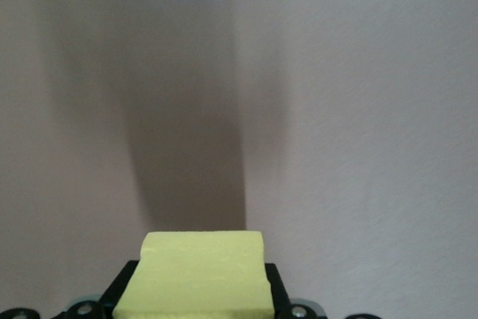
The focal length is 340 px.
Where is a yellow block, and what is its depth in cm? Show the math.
Pixel: (196, 307)
Opposite edges: (120, 300), (271, 300)
Size in pixels = 271 - 120 = 151 px
Actual size ≈ 5.5 cm
Distance = focal length * actual size / size in pixels = 340 * 5.5 / 151 = 12.4 cm
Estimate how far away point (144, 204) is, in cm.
22.7
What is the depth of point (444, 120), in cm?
18.8
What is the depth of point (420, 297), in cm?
21.2
